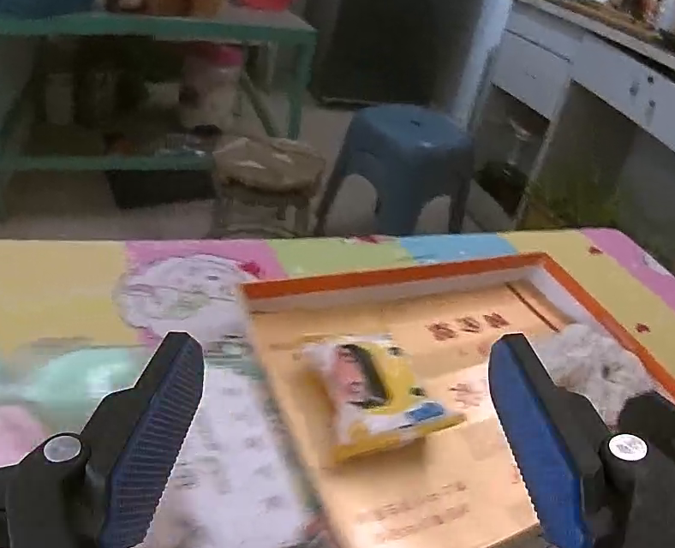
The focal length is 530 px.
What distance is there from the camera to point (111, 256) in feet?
1.342

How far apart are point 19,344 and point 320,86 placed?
85.28 inches

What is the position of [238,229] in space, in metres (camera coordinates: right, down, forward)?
(-0.248, -0.110, 1.307)

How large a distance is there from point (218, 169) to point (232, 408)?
0.865 meters

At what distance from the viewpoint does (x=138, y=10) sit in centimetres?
106.1

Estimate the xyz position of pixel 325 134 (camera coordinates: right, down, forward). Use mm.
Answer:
(-49, -570, 2108)

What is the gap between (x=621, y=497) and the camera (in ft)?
0.229

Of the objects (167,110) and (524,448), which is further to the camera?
(167,110)

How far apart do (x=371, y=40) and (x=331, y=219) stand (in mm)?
1114

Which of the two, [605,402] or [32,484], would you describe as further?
[605,402]

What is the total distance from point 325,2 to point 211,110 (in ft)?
2.760

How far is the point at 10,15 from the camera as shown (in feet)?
3.065

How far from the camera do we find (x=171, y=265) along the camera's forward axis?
0.418m

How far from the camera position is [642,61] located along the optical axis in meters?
0.993

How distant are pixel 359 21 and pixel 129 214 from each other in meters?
1.357

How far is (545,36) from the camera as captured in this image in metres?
1.254

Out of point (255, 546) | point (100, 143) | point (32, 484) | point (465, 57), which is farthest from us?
point (465, 57)

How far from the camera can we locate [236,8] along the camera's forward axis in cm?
127.9

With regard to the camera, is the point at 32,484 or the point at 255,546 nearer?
the point at 32,484

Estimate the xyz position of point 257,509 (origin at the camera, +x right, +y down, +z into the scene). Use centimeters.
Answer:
(-3.4, 10.2, 20.9)

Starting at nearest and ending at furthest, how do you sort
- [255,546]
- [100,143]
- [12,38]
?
[255,546] < [12,38] < [100,143]

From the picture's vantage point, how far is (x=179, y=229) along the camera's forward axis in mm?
1386

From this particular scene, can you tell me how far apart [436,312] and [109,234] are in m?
1.112
